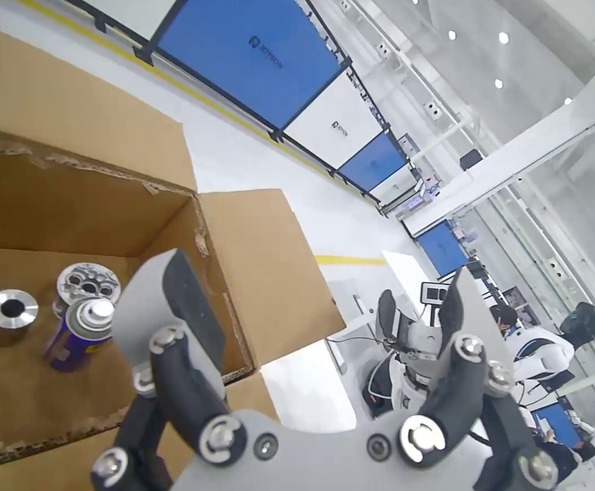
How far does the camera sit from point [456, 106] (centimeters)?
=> 662.2
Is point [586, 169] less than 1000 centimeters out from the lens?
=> Yes.
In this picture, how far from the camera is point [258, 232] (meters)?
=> 0.357
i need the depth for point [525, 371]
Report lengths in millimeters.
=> 1201
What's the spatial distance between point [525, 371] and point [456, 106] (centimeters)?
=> 749.7
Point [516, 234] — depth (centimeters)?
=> 655.7
